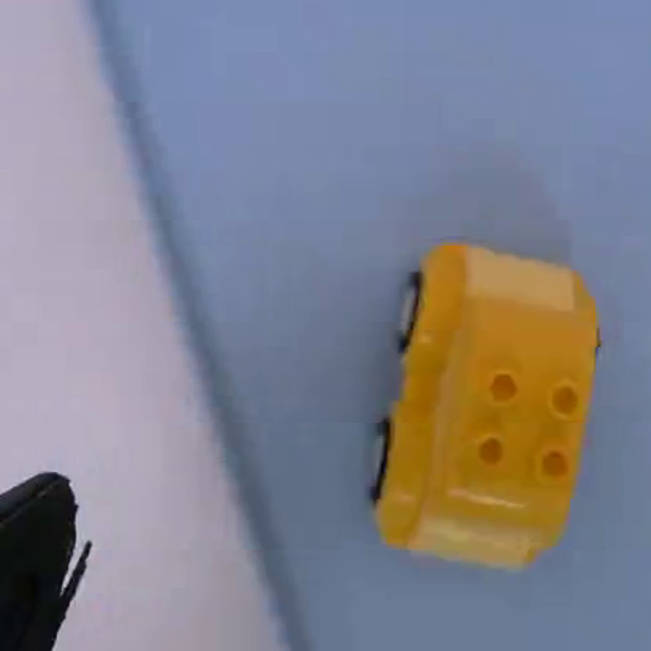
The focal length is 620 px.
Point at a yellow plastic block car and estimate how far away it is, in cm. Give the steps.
Position in the image: (499, 335)
Edges: (455, 560), (517, 259)
Size in pixels = √((517 - 455)² + (560 - 259)²) = 307 px
True size ≈ 9.0 cm
Depth = focal length · true size / size in pixels = 620 · 9.0 / 307 = 18.2 cm
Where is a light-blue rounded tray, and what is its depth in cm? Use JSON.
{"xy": [609, 81], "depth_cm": 22.8}
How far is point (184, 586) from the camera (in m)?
0.205
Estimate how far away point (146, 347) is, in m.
0.209
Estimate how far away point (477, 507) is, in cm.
16.7
